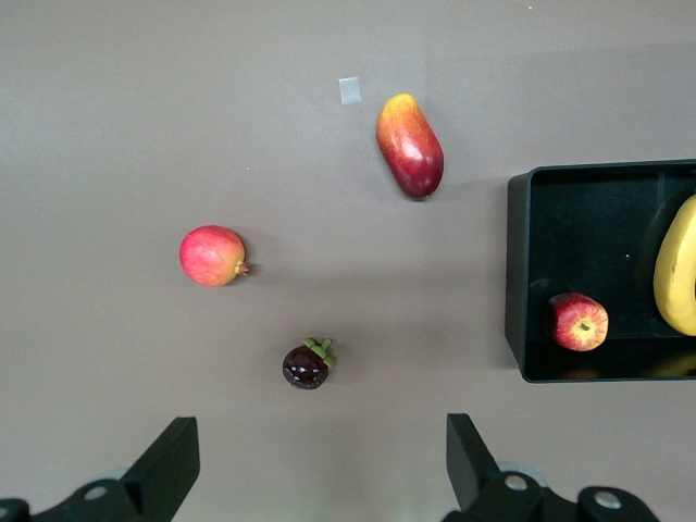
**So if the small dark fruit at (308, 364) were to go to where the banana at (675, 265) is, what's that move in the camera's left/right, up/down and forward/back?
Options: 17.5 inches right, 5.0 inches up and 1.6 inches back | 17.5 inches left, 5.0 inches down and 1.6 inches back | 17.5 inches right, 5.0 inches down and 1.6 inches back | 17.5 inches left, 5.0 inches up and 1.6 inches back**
17.5 inches right, 5.0 inches up and 1.6 inches back

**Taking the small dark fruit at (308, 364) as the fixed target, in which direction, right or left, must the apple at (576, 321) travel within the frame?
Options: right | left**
left

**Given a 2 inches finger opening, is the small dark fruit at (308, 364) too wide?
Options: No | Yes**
Yes

